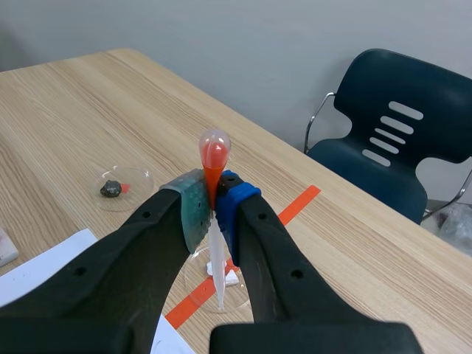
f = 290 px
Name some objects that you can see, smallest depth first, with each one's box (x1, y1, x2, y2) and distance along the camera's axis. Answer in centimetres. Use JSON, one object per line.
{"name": "white paper sheet", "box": [0, 229, 194, 354], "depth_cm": 32.2}
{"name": "red tape strip", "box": [165, 186, 320, 329], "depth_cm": 33.1}
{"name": "white plastic object", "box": [0, 228, 18, 266], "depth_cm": 33.9}
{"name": "clear petri dish", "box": [184, 245, 249, 313], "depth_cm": 34.6}
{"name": "white plastic object", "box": [225, 269, 239, 286], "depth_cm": 34.8}
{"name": "black lump", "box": [100, 180, 122, 198], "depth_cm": 42.4}
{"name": "clear petri dish", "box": [92, 166, 153, 212], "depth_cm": 45.0}
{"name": "dark blue chair", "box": [305, 49, 472, 223], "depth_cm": 91.4}

